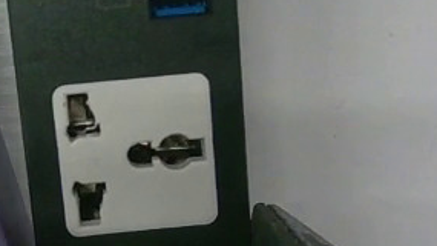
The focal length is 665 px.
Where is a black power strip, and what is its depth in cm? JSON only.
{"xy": [139, 125], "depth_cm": 14.4}
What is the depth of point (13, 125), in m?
0.179
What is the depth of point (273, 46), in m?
0.177
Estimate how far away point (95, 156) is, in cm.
14.5
